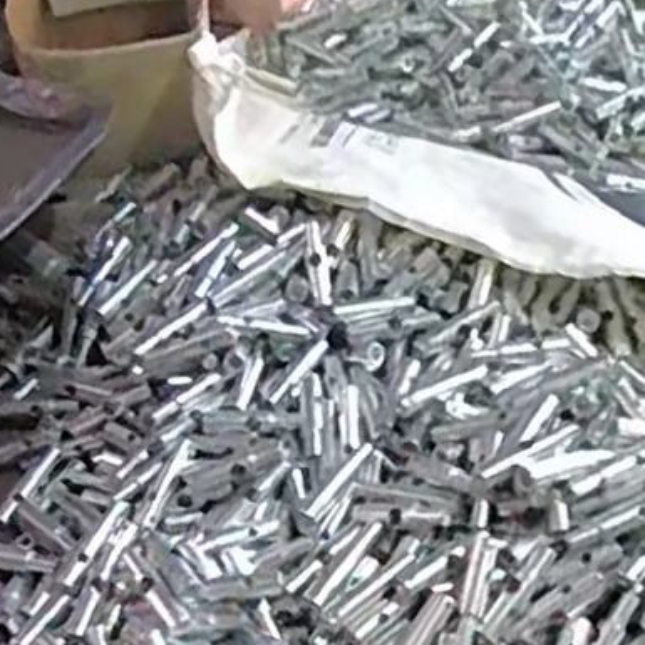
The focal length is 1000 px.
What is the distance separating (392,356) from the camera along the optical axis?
56.3 centimetres

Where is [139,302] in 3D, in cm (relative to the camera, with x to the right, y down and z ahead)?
(-10.6, -1.1, 57.7)

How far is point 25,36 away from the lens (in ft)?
2.463

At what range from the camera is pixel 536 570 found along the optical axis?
17.82 inches

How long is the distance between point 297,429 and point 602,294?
20.7 centimetres

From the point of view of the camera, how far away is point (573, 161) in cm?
74.5

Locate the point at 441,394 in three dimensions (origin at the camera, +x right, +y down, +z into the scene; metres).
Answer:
(0.061, 0.039, 0.526)

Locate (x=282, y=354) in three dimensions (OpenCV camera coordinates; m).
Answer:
(-0.023, 0.019, 0.556)

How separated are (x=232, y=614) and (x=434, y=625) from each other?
0.306ft

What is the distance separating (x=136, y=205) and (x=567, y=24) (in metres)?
0.386

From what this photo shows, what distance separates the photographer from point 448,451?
0.507 m

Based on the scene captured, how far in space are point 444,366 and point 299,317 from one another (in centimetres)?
8.5

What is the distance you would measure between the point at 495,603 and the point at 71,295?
1.016 ft

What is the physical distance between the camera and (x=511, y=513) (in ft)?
1.585

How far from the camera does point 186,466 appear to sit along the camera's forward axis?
19.89 inches

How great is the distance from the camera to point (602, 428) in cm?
50.3

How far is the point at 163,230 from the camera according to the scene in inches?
24.30
